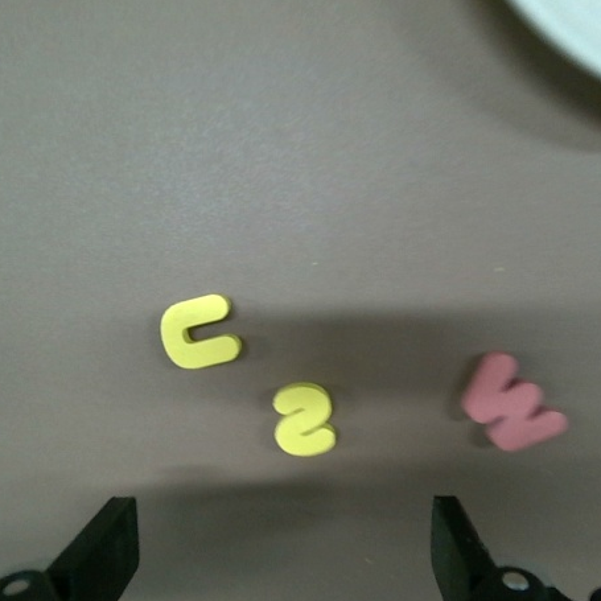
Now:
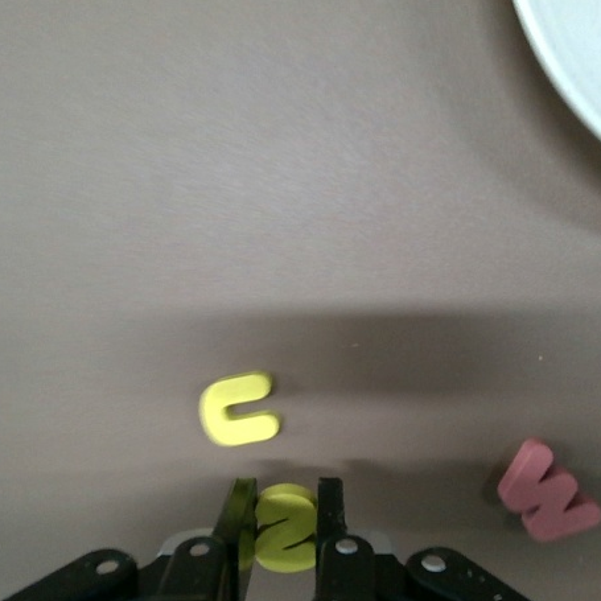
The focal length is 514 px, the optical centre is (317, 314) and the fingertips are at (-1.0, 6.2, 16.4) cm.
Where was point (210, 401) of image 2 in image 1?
[170, 323]
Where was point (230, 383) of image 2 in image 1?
[189, 305]
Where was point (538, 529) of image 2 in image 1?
[505, 439]
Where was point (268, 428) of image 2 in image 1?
[230, 349]
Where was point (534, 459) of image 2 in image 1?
[497, 370]
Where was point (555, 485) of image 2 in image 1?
[519, 394]
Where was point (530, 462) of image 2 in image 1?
[493, 374]
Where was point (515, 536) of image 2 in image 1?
[484, 449]
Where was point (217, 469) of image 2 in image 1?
[181, 394]
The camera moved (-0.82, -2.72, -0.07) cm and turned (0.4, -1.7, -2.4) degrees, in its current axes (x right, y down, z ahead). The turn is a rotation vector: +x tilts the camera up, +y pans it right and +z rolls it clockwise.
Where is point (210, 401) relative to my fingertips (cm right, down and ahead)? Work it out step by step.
Same point in image 1: (170, 323)
Lens distortion: small
Without the rotation = (170, 323) rotated by (-0.4, 1.7, 2.4) degrees = (186, 321)
Shift in y = 321 - 401 = -80 px
Pixels from centre = 321 - 314 = 7 px
Depth = (focal length × move down - pixels from centre × move ahead) / shift = (514 × (-2.72) - 7 × (-0.07)) / (-80) = (-1398.08 - (-0.49)) / (-80) = -1397.59 / (-80) = 17.5 cm
Right of the camera = (x - centre x) × depth / focal length = (210 - 317) × 17.5 / 514 = -3.6 cm
Down from the camera = (y - centre y) × depth / focal length = (401 - 314) × 17.5 / 514 = 3.0 cm
From the fingertips = (right, down, depth) - fingertips = (-3.6, 3.0, 17.5) - (-1.0, 6.2, 16.4) = (-2.6, -3.2, 1.1) cm
Would the fingertips close on that exact spot? no
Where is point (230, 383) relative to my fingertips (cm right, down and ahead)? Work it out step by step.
Same point in image 1: (189, 305)
Lens distortion: small
Without the rotation = (189, 305) rotated by (-0.4, 1.7, 2.4) degrees = (206, 304)
Shift in y = 304 - 383 = -79 px
Pixels from centre = 304 - 314 = -10 px
Depth = (focal length × move down - pixels from centre × move ahead) / shift = (514 × (-2.72) - (-10) × (-0.07)) / (-79) = (-1398.08 - 0.7) / (-79) = -1398.78 / (-79) = 17.7 cm
Right of the camera = (x - centre x) × depth / focal length = (230 - 317) × 17.7 / 514 = -3.0 cm
Down from the camera = (y - centre y) × depth / focal length = (383 - 314) × 17.7 / 514 = 2.4 cm
From the fingertips = (right, down, depth) - fingertips = (-3.0, 2.4, 17.7) - (-1.0, 6.2, 16.4) = (-2.0, -3.8, 1.3) cm
Would the fingertips close on that exact spot? no
